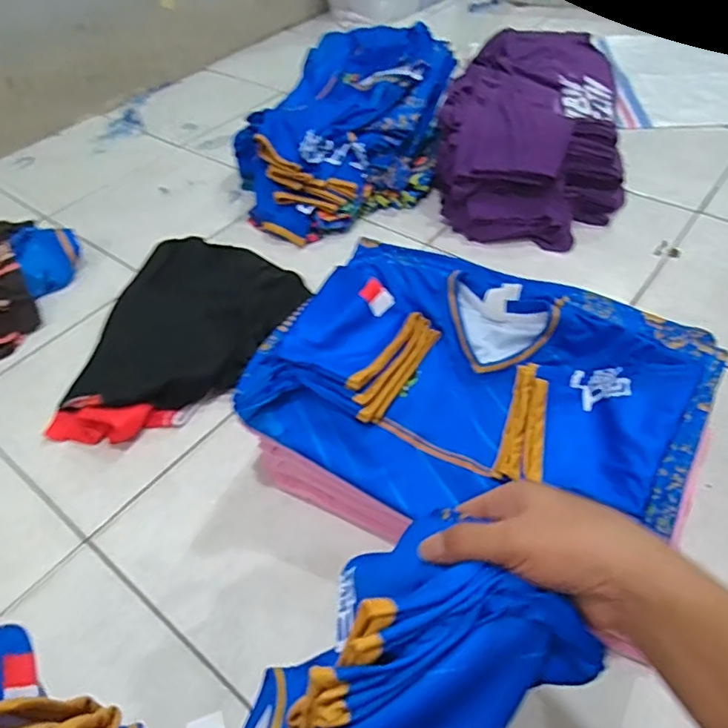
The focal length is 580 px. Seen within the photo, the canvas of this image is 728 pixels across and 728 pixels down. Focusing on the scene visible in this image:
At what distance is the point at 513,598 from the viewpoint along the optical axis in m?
0.33

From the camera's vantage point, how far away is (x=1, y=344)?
1.05 metres

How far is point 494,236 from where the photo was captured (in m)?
1.19

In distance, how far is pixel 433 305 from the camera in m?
0.79

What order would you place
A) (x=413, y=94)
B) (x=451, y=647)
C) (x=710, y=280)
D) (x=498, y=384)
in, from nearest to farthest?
(x=451, y=647) < (x=498, y=384) < (x=710, y=280) < (x=413, y=94)

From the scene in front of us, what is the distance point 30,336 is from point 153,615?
24.88 inches

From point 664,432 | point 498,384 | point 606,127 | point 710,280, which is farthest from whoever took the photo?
point 606,127

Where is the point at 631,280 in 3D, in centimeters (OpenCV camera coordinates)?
(50.1, -15.6, 108.2)

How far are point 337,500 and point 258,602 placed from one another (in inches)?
6.24

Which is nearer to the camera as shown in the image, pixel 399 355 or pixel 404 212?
pixel 399 355

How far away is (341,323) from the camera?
75.4cm

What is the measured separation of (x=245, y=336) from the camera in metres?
0.98

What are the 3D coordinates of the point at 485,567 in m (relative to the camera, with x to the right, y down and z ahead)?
(0.070, 0.118, 0.335)

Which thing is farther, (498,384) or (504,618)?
(498,384)

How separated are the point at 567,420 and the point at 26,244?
1.06 m

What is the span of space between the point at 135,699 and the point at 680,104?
74.42 inches

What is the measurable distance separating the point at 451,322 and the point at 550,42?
1182mm

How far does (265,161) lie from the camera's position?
1.26m

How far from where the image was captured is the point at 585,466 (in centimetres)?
60.3

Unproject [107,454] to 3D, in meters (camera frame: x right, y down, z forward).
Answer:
(-0.385, 0.135, 0.867)

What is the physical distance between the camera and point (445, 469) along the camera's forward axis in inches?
26.77

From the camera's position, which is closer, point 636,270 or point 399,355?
point 399,355

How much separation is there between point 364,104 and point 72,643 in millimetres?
1137
